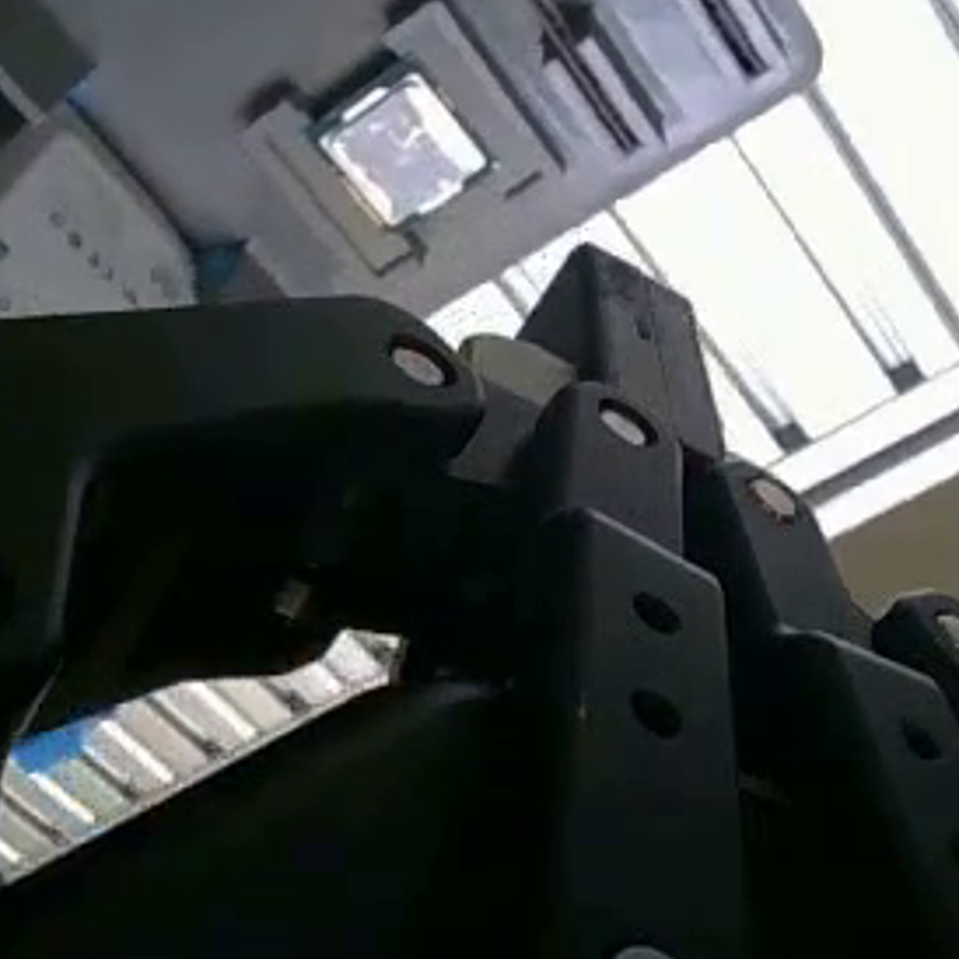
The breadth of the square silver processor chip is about 35 millimeters.
